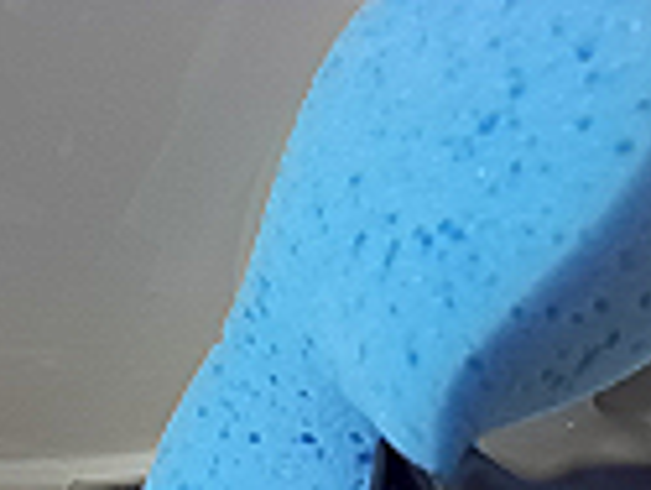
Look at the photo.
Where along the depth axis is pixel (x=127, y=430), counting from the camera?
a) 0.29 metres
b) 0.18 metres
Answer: a
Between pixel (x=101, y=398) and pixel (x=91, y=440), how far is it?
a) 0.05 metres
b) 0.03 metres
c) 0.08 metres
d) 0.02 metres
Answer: b
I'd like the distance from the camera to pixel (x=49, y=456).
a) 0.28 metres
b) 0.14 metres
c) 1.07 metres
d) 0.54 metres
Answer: a
